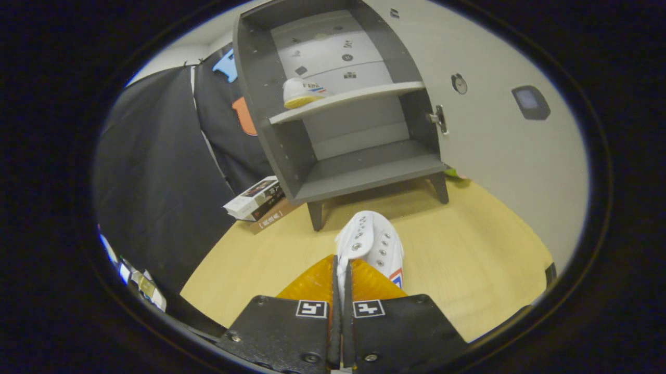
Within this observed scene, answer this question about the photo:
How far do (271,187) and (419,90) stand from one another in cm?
58.8

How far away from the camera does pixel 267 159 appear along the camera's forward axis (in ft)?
2.637

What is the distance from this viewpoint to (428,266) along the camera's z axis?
236 mm

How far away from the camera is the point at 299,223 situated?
0.517 meters

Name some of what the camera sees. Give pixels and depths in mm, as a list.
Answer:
- grey shoe cabinet [250,104]: 279 mm
- handle [439,118]: 260 mm
- wooden floor [468,249]: 223 mm

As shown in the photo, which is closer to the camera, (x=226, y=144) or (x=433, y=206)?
(x=433, y=206)

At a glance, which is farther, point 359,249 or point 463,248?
point 463,248

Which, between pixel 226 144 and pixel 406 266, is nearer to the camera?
pixel 406 266

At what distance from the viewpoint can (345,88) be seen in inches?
18.87

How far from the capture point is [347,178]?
398 mm

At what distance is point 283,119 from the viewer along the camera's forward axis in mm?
345

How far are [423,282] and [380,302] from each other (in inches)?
8.59

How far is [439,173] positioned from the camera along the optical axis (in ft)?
1.181

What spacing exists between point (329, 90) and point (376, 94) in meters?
0.243

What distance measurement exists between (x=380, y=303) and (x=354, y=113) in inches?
23.64

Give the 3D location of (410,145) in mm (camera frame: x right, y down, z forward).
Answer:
(234, -159, 486)

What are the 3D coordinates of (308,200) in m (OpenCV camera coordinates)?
(-0.066, 0.031, 0.373)

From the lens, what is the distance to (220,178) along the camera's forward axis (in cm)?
82.8
